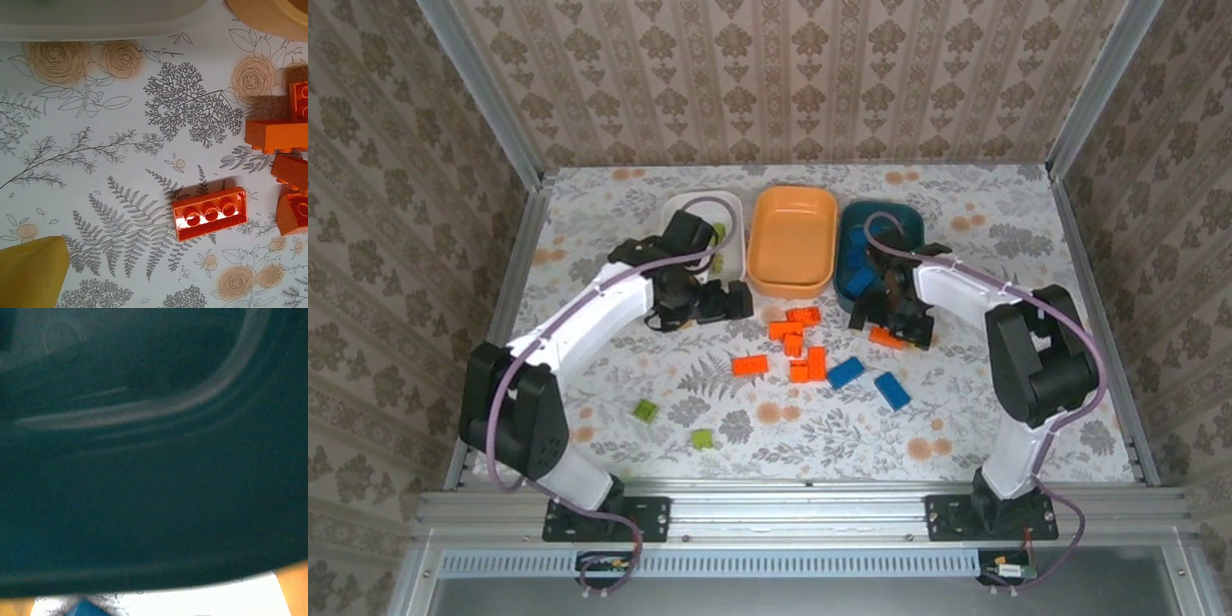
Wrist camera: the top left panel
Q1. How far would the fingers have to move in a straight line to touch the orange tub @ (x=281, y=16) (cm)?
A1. 13.0 cm

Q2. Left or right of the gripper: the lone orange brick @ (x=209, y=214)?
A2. Right

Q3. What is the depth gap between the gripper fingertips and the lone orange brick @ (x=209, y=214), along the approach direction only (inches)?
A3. 4.0 in

